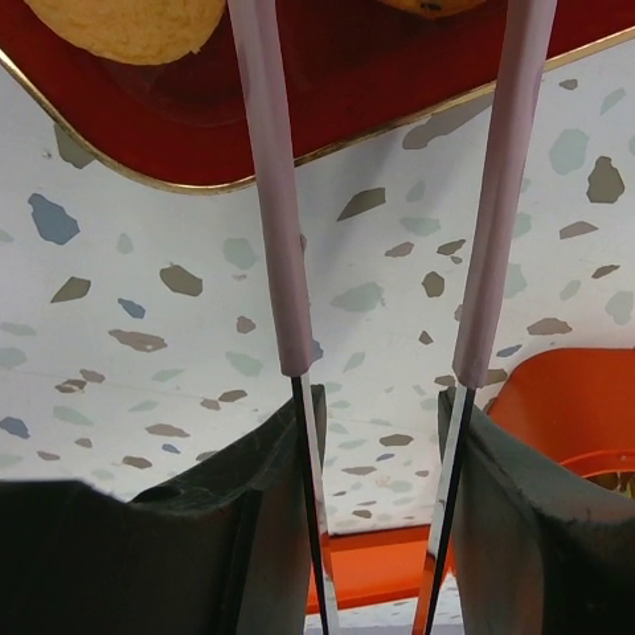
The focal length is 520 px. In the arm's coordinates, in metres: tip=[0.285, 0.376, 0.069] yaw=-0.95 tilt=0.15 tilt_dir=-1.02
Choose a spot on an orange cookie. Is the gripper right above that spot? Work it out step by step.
Orange cookie: at (130, 32)
Spot straight below the gripper: (359, 259)
Error right in the picture ~ -0.046 m
Error up in the picture ~ 0.081 m
Picture right, in the arm's axes = (cos(yaw), sin(yaw)) = (cos(-0.95), sin(-0.95)) = (0.582, -0.813)
Picture up, in the arm's axes = (-sin(yaw), cos(yaw)) = (0.813, 0.582)
Move = error right * picture right + error up * picture up = -0.046 * (0.582, -0.813) + 0.081 * (0.813, 0.582) = (0.039, 0.085) m
New position = tip + move = (0.285, 0.376) + (0.039, 0.085) = (0.324, 0.461) m
Distance to move = sqrt(0.039**2 + 0.085**2) = 0.094 m
Lined up (within 0.02 m)? 0.094 >= 0.02, so no
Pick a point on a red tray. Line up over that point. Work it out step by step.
Red tray: at (371, 66)
Spot straight below the gripper: (359, 259)
Error right in the picture ~ 0.006 m
Error up in the picture ~ 0.070 m
Picture right, in the arm's axes = (cos(yaw), sin(yaw)) = (cos(-0.95), sin(-0.95)) = (0.582, -0.813)
Picture up, in the arm's axes = (-sin(yaw), cos(yaw)) = (0.813, 0.582)
Move = error right * picture right + error up * picture up = 0.006 * (0.582, -0.813) + 0.070 * (0.813, 0.582) = (0.060, 0.036) m
New position = tip + move = (0.285, 0.376) + (0.060, 0.036) = (0.345, 0.412) m
Distance to move = sqrt(0.060**2 + 0.036**2) = 0.070 m
Lined up to begin with (within 0.02 m)? 0.070 >= 0.02, so no
